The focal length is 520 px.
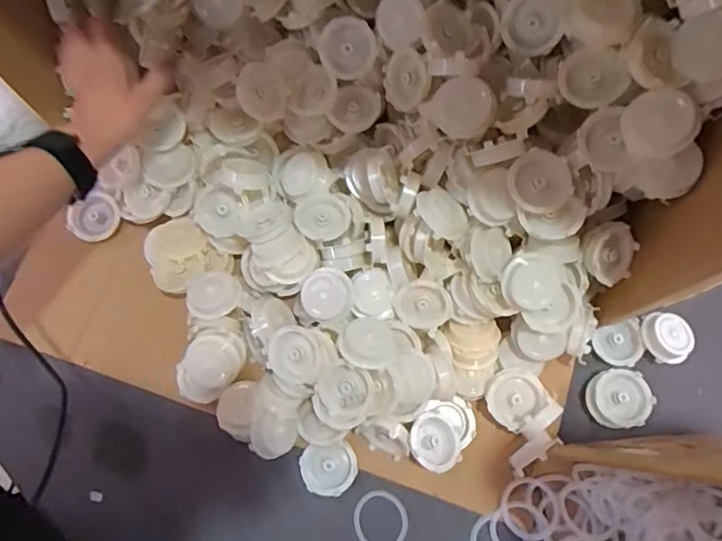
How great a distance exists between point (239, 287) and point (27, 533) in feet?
0.949

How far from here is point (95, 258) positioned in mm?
607

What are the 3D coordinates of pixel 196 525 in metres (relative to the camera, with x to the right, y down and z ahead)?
(-0.180, 0.280, 0.568)

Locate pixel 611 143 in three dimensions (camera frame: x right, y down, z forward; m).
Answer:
(0.222, -0.113, 0.459)

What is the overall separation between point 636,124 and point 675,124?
0.101ft

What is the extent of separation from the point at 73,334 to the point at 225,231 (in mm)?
217

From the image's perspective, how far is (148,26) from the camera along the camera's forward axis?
1.686 ft

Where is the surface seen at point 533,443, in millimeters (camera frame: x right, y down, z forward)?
(171, 172, 511)

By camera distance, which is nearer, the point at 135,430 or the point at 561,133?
the point at 561,133

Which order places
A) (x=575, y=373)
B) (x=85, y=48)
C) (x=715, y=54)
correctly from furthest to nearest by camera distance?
(x=575, y=373) > (x=85, y=48) > (x=715, y=54)

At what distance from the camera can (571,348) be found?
1.788 ft

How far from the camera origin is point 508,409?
53.7cm

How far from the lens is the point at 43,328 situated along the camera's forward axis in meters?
0.578

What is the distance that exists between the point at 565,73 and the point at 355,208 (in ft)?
0.784

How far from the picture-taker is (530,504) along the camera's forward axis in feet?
1.739

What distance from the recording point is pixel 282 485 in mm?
588

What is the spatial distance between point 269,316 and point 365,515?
0.233 metres

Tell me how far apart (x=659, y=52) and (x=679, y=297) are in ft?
0.937

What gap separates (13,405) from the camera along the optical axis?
1.913ft

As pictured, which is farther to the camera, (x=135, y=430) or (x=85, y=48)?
(x=135, y=430)

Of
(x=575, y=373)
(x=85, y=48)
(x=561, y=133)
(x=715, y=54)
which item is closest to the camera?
(x=715, y=54)

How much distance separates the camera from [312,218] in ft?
1.787
